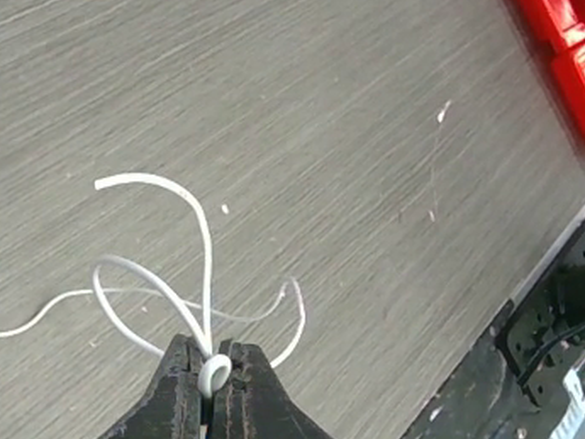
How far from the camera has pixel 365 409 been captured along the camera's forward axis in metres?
0.464

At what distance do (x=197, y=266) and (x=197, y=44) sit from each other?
0.440 ft

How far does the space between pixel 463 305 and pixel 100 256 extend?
0.962ft

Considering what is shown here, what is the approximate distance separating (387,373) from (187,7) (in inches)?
10.35

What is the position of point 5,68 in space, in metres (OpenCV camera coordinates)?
(-0.142, -0.074, 0.355)

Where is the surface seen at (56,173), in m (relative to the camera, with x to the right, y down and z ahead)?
(-0.119, -0.023, 0.361)

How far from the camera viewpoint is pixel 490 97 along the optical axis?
0.633m

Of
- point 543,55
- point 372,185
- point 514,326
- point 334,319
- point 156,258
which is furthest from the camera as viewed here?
point 543,55

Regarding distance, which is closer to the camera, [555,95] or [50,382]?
[50,382]

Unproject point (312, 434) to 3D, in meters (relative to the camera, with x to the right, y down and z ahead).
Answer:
(0.002, 0.028, 0.093)

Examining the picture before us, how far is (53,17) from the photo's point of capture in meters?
0.378

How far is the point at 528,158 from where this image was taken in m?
0.650

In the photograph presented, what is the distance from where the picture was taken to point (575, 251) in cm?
65.5

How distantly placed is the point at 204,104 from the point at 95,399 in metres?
0.182

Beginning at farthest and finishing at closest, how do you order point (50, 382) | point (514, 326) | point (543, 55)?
point (543, 55) → point (514, 326) → point (50, 382)

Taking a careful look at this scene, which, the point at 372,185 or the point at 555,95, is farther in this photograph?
the point at 555,95

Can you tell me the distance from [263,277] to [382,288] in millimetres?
101

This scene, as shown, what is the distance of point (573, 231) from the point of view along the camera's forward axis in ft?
2.219

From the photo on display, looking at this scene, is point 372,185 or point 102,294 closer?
point 102,294

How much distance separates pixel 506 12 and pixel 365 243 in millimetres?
303

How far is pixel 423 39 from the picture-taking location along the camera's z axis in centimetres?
58.5

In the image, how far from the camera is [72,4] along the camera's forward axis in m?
0.387

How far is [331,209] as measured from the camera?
0.482 meters
